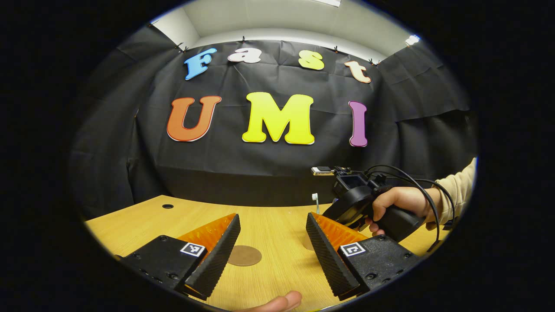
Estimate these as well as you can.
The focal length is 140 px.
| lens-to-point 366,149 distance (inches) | 25.2 |
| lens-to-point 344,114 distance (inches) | 25.5 |
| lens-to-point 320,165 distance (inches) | 24.9 |
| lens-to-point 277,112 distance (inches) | 24.5 |
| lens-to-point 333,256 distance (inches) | 2.5 |
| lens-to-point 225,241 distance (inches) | 3.6 |
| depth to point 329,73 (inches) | 27.8 |
